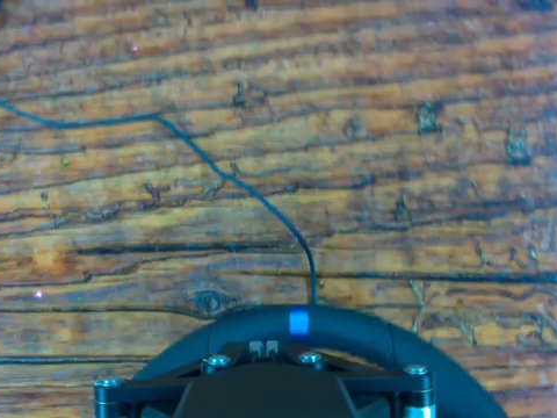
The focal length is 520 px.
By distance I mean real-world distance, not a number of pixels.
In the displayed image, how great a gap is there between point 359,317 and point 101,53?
0.942 ft

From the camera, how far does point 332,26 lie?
42.7 centimetres

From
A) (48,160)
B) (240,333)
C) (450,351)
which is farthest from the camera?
(450,351)

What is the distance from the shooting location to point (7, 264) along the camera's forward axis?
0.436 m

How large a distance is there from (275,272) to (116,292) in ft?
0.447

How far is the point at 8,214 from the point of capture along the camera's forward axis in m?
0.432

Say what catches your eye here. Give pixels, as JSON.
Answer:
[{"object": "thin black cable", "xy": [239, 185]}]

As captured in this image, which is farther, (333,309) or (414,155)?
(414,155)

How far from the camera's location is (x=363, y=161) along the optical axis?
1.442ft

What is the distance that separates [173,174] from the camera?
0.434 m

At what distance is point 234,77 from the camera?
42.8 centimetres

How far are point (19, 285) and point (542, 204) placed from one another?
1.466 feet

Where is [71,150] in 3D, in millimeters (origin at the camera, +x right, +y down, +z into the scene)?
(-170, -48, 429)

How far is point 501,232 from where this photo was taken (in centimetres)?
45.1

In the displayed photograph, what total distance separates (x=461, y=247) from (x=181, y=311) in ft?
0.804

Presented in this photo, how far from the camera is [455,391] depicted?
329 millimetres

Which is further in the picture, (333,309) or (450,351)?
(450,351)

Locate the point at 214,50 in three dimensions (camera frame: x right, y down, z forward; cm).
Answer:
(-5.2, -12.8, 42.5)
